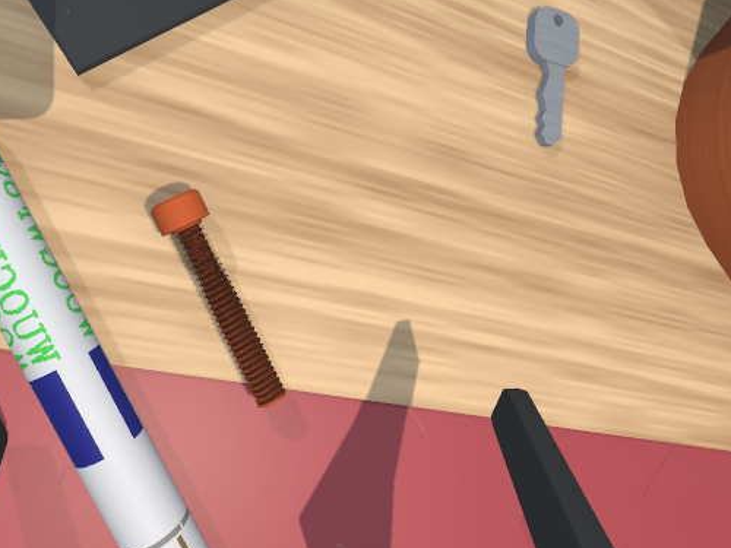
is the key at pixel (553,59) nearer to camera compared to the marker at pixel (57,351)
nope

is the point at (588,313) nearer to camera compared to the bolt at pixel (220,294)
nope

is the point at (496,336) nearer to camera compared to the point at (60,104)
nope

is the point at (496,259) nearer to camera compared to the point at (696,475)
yep

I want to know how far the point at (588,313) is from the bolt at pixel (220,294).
4.9 inches

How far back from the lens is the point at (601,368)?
7.7 inches

